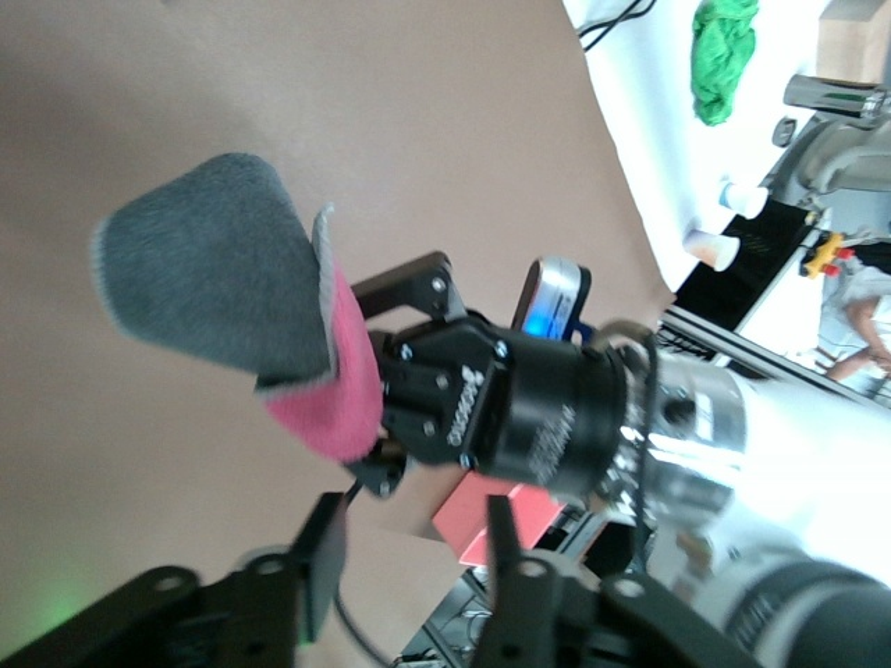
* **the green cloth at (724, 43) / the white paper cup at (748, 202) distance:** 39.2 cm
